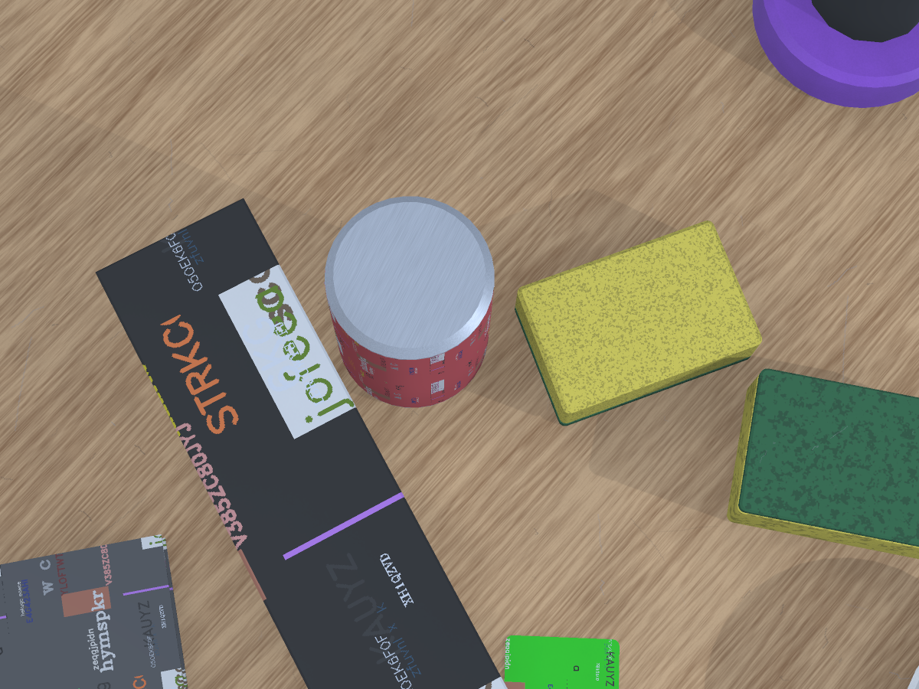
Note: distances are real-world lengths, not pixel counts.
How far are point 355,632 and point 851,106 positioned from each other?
453 millimetres

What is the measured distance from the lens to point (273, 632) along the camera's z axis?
2.666ft

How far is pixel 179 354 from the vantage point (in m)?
0.573

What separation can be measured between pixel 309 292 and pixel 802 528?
266 mm

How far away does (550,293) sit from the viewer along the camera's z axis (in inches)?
32.25

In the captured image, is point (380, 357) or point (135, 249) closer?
point (380, 357)

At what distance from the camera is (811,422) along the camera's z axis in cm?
79.9

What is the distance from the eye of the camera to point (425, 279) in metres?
0.741

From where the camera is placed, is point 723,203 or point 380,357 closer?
point 380,357

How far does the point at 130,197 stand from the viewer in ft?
2.834

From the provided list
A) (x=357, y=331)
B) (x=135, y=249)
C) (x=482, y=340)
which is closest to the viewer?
(x=357, y=331)

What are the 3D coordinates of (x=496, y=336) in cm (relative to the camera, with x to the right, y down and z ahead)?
(1.8, -0.4, 84.9)

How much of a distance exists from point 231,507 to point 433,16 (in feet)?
1.320

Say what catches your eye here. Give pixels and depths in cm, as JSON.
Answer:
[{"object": "sponge", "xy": [636, 322], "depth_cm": 81.6}]

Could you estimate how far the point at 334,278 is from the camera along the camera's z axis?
740 mm

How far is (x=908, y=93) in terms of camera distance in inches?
34.23

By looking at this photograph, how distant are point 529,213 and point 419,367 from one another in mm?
145

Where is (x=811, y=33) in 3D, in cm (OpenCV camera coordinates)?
(17.5, -15.5, 85.2)
